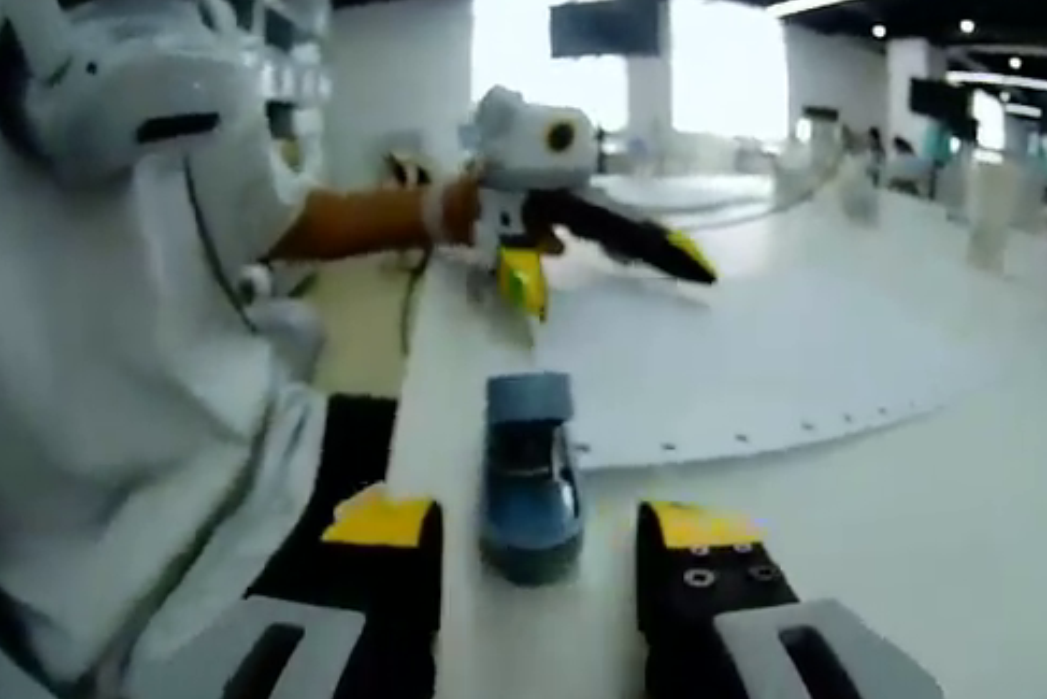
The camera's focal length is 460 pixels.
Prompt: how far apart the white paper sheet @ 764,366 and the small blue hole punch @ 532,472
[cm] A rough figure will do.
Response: 15 centimetres

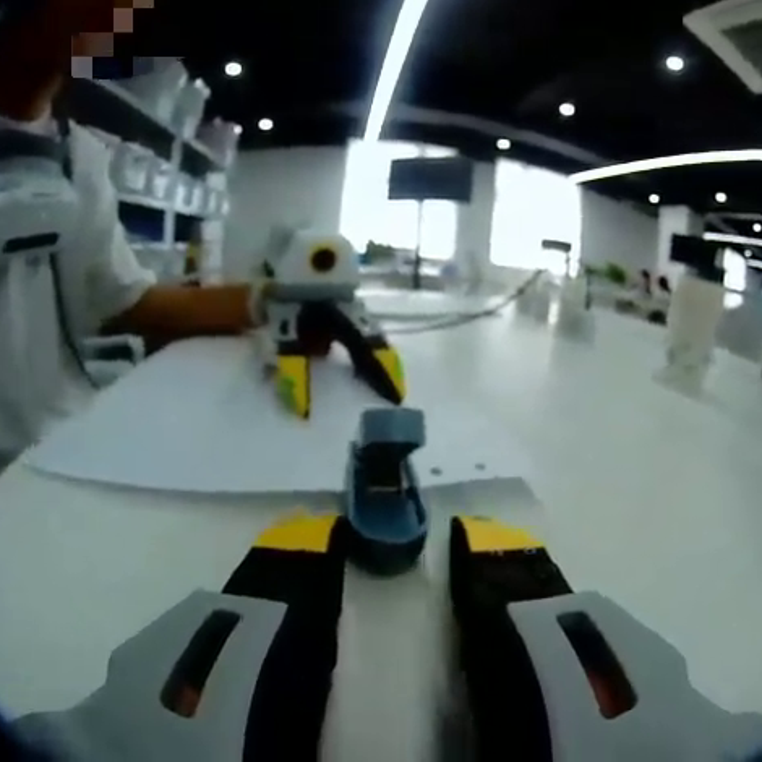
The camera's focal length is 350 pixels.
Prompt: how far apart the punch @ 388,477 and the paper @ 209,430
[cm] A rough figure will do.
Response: 14 centimetres

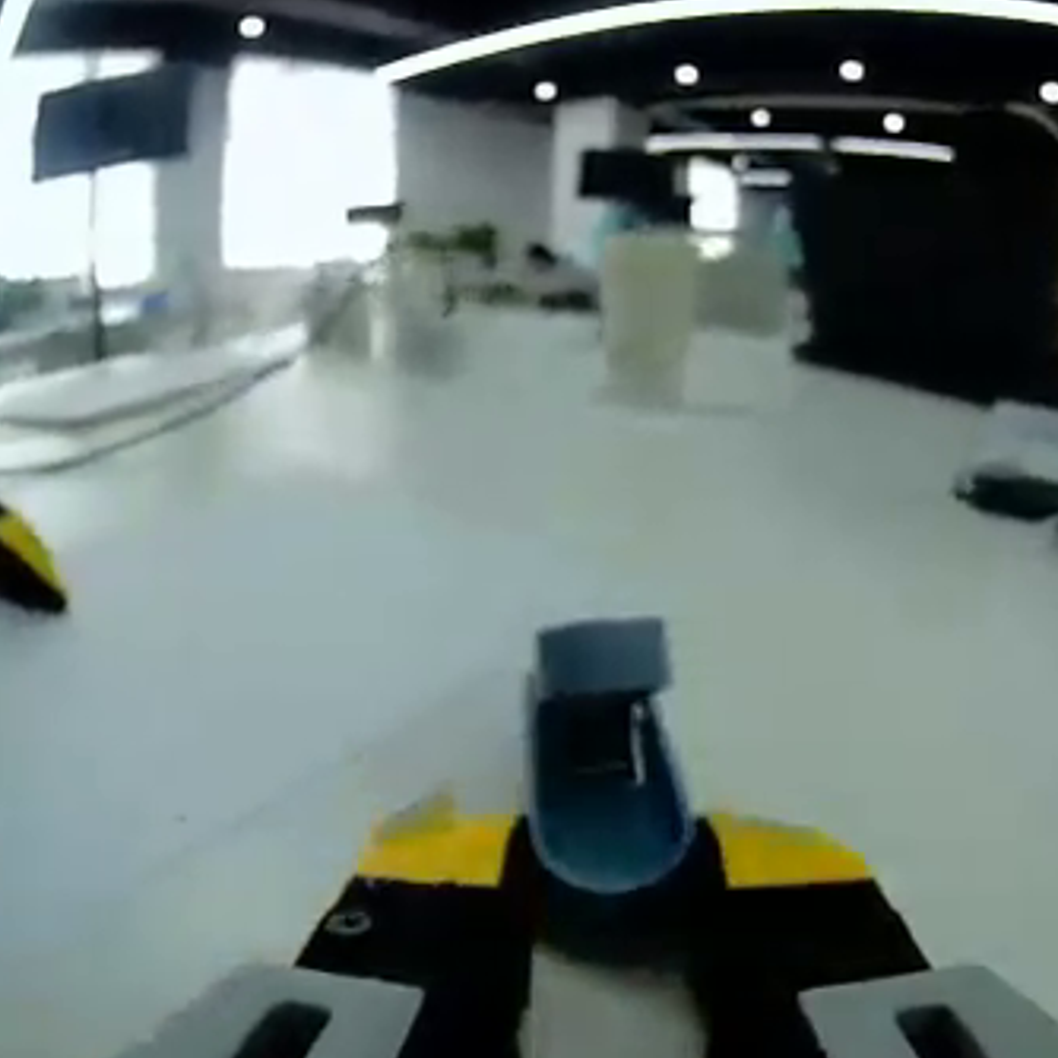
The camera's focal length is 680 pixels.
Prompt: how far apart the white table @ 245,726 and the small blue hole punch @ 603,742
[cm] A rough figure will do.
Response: 10 centimetres

